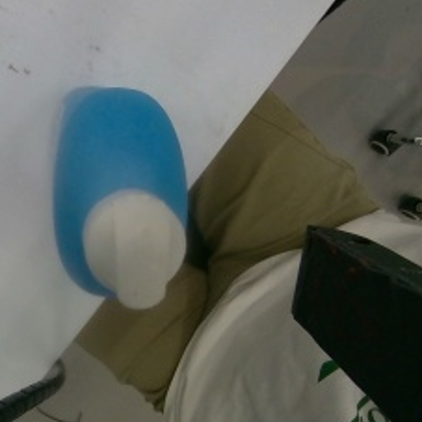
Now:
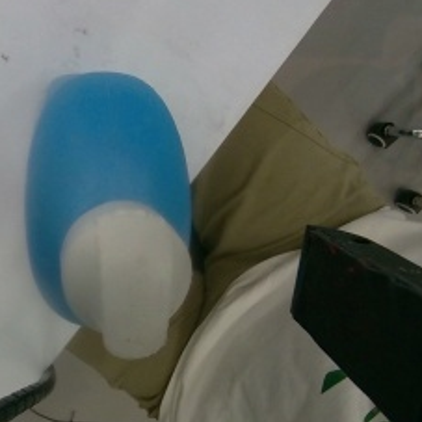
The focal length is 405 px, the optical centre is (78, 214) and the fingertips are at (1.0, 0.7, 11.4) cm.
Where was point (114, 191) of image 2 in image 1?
[125, 181]
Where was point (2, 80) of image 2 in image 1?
[25, 92]
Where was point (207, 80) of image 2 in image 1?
[207, 91]
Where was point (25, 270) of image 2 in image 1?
[50, 250]
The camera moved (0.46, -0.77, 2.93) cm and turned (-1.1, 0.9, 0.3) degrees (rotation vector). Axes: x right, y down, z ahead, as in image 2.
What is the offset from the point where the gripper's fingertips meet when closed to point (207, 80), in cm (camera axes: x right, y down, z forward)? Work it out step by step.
Match in image 1: (207, 91)
Lens distortion: small
With the camera's turn undone = (207, 91) rotated by (1.1, -0.9, -0.3) degrees = (200, 82)
Disparity in x = 200 - 207 = -7 px, too small to triangulate
Depth by eye: about 26.4 cm
Right of the camera = (x - centre x) * depth / focal length = (207 - 78) * 26.4 / 405 = 8.4 cm
Down from the camera = (y - centre y) * depth / focal length = (80 - 214) * 26.4 / 405 = -8.7 cm
From the fingertips = (right, down, depth) - fingertips = (8.4, -8.7, 26.4) - (1.0, 0.7, 11.4) = (7.4, -9.4, 15.0) cm
If I closed now, would that point be between the fingertips? no
